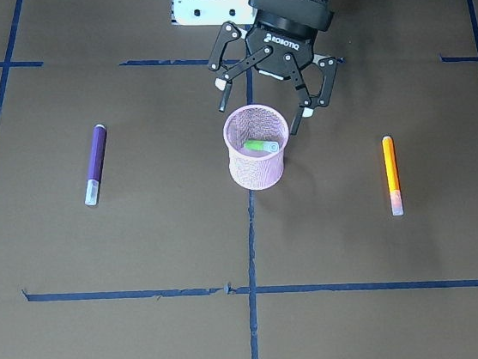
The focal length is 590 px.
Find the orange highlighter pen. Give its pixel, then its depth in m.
(394, 179), 0.911 m
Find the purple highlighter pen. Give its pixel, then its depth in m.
(99, 136), 0.918 m
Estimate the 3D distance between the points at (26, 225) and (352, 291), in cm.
48.0
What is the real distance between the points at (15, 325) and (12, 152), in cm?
27.3
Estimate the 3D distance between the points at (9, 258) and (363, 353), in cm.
51.3
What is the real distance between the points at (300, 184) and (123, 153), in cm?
28.0
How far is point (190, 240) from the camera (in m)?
0.861
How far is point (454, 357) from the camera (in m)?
0.810
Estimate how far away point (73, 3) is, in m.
1.025
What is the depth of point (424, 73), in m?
1.007
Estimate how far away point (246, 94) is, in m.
0.967
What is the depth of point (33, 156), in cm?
90.8
